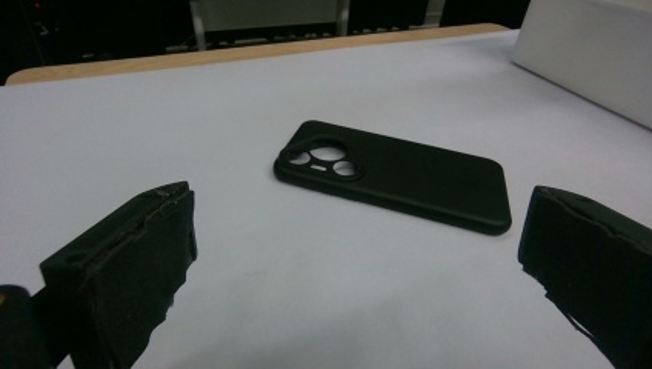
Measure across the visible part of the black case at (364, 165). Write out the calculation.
Actual size ≈ 16.0 cm
Edge pixels: (286, 145), (508, 202)
Apparent size = √((508 - 286)² + (202 - 145)²) = 229 px
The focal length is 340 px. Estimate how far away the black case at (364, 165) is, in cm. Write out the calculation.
Distance = focal length × actual size / apparent size = 340 × 16.0 / 229 = 23.8 cm
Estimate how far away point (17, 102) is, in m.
0.297
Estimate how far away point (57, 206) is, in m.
0.209
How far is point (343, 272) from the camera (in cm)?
18.7
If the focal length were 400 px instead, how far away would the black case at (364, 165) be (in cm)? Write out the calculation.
Distance = focal length × actual size / apparent size = 400 × 16.0 / 229 = 27.9 cm
